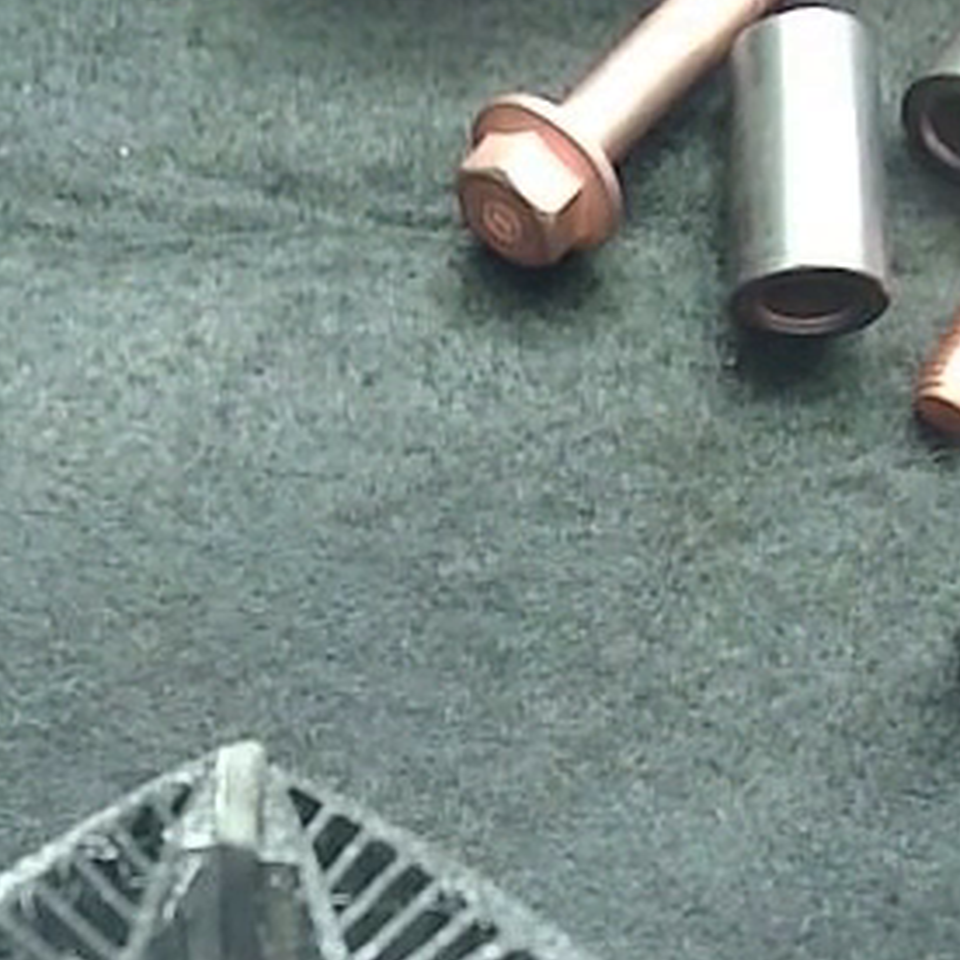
the sleeves at (805, 172) width	0.016 m.
depth of the bolts at (690, 29)	0.178 m.
the sleeves at (805, 172) size along longest axis	0.036 m.
